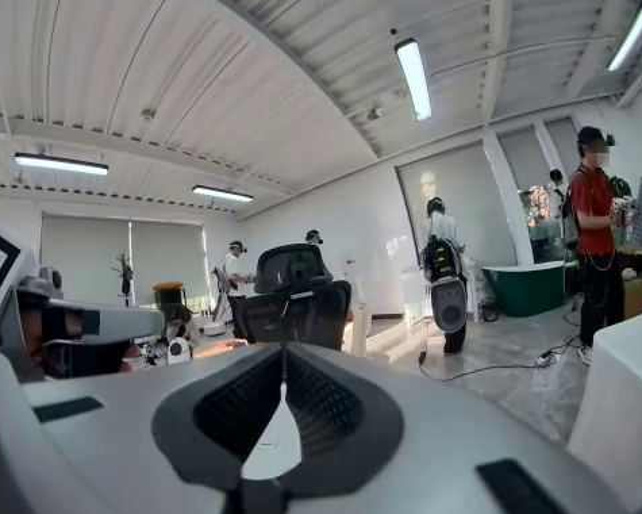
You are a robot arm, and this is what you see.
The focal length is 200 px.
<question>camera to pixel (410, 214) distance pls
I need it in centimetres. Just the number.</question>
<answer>330.3</answer>
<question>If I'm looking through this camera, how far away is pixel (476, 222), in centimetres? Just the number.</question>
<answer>283.5</answer>
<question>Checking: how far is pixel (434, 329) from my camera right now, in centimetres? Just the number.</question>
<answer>263.4</answer>
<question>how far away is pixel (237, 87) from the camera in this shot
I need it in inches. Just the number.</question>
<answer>58.7</answer>
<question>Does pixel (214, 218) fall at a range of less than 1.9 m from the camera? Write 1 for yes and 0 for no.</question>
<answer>0</answer>
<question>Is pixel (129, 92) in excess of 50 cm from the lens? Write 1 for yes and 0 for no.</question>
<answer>1</answer>
